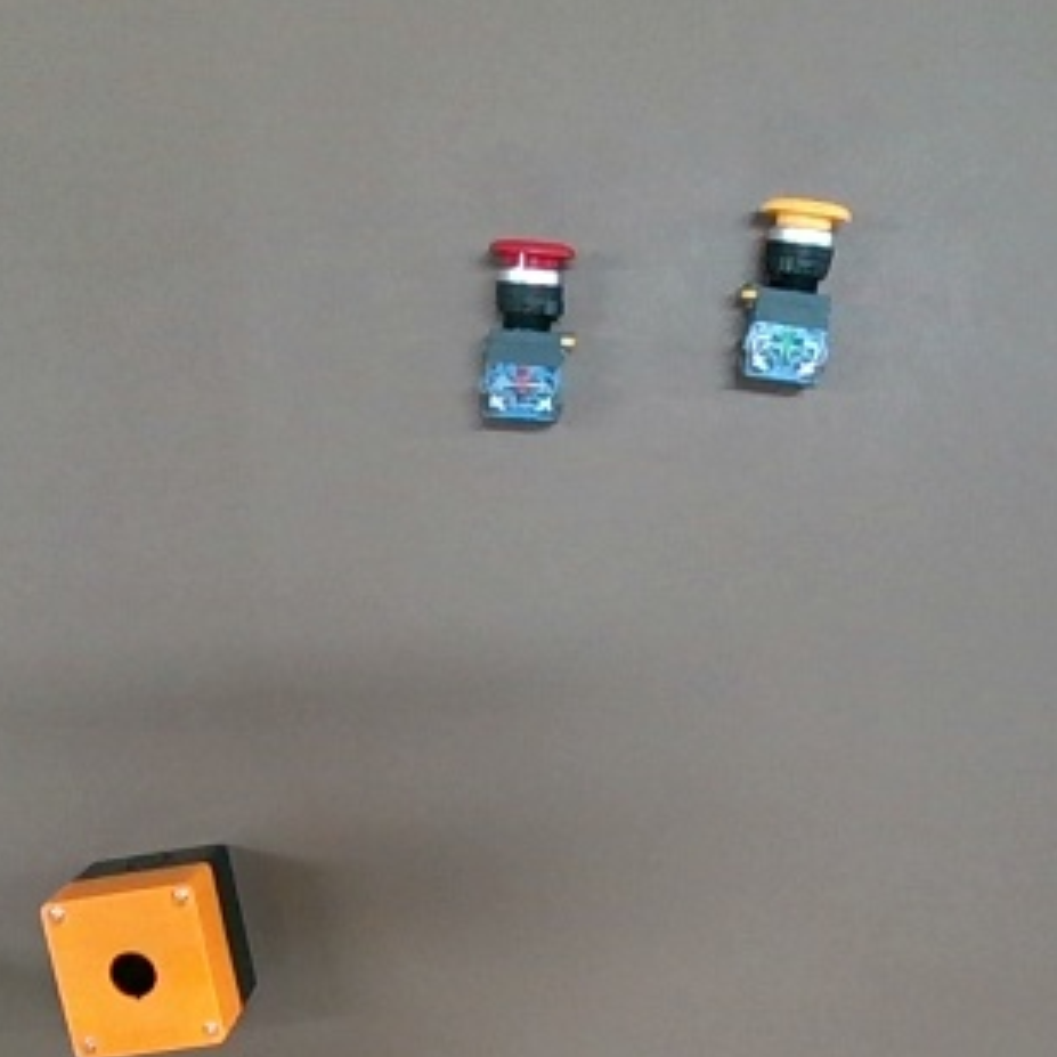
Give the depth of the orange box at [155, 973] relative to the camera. 60.5 cm
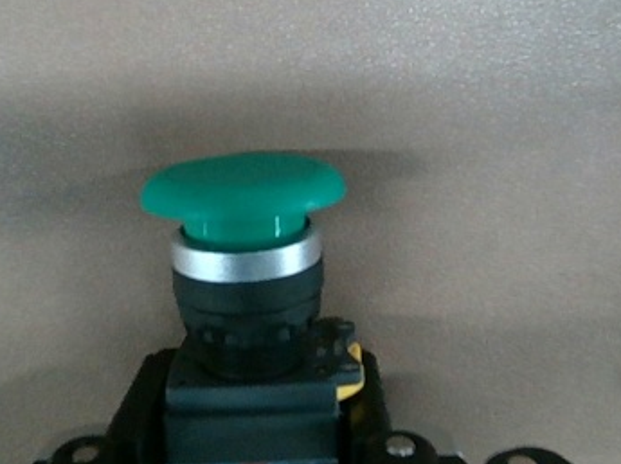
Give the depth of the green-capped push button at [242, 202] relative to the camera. 12.5 cm
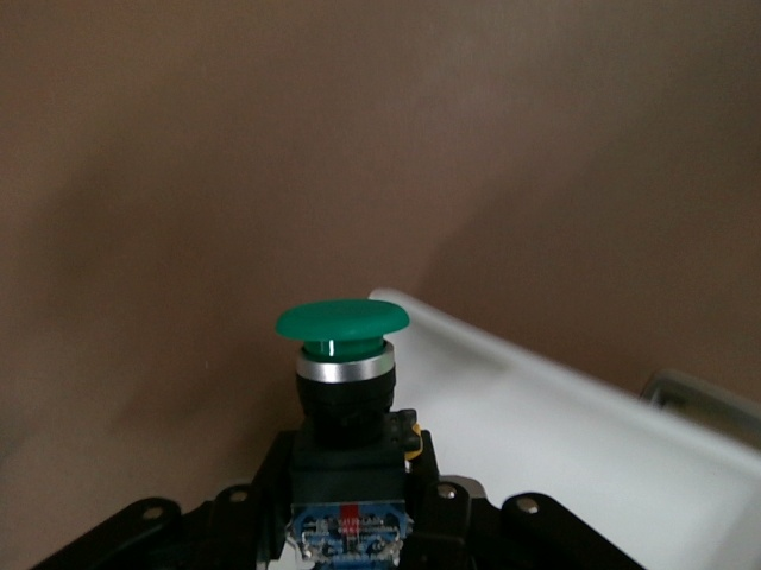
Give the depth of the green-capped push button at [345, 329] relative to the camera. 12.6 cm
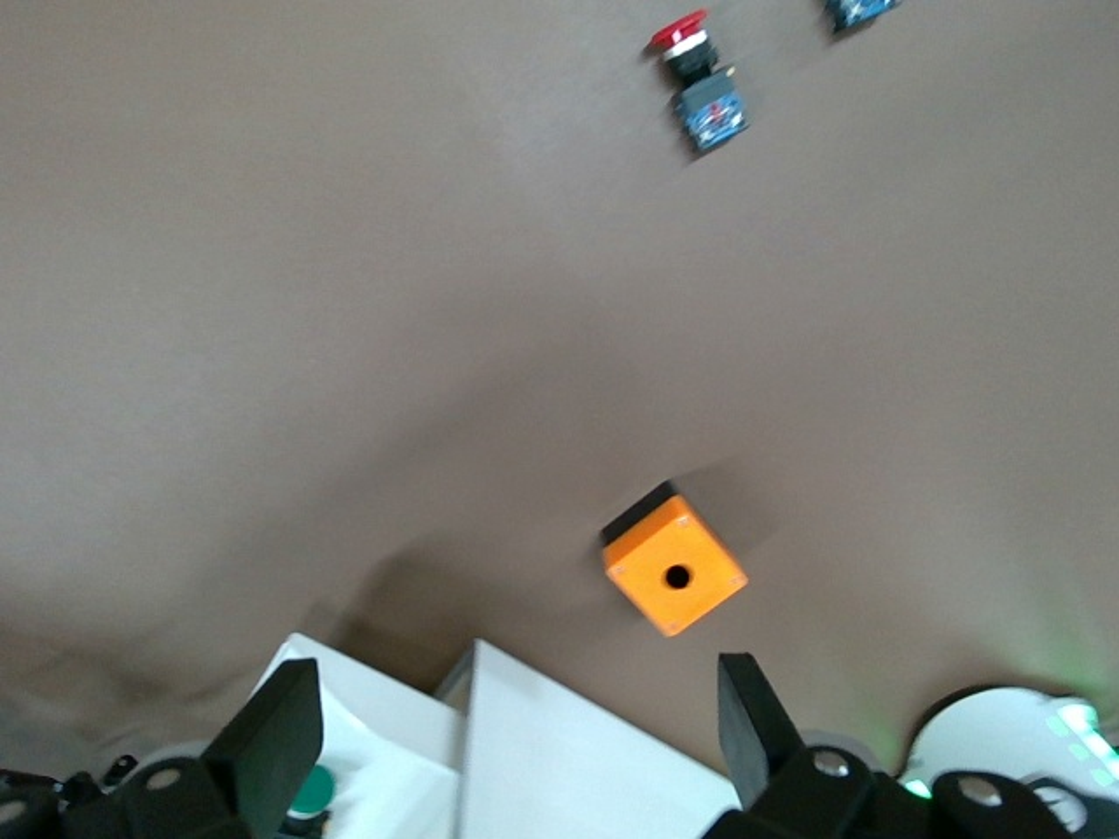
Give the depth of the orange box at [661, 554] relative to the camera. 49.0 cm
